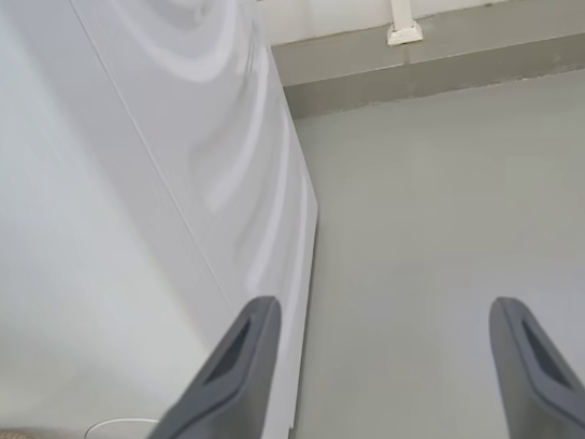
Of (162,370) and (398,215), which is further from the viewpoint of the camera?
(398,215)

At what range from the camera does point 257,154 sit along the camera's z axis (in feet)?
1.740

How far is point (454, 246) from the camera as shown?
63.4 centimetres

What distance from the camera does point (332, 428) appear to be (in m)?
0.491

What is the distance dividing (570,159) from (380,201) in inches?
10.92

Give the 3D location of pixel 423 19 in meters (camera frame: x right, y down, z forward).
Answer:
(0.274, -0.418, 1.070)

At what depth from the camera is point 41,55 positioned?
257 millimetres

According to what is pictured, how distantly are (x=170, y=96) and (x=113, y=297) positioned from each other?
138 mm

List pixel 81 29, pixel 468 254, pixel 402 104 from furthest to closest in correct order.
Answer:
pixel 402 104
pixel 468 254
pixel 81 29

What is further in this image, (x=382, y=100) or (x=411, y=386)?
(x=382, y=100)

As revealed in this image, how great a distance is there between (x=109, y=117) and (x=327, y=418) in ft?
1.132

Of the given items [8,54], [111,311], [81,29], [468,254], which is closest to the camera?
[8,54]

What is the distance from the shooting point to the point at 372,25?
1.048m

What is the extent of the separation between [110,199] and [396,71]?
2.470 ft

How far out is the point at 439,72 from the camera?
92.8cm

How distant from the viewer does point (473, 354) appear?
0.501m

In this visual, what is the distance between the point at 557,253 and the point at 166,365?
44.3cm

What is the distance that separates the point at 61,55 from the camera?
0.271 meters

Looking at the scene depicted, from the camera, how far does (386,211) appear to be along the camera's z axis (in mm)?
731

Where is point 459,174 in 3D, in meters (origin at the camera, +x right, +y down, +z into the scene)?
(0.247, -0.066, 0.749)

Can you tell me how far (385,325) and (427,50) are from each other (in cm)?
60.0

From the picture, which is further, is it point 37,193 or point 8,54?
point 37,193

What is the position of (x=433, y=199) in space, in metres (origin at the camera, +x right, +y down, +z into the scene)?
(0.200, -0.028, 0.720)
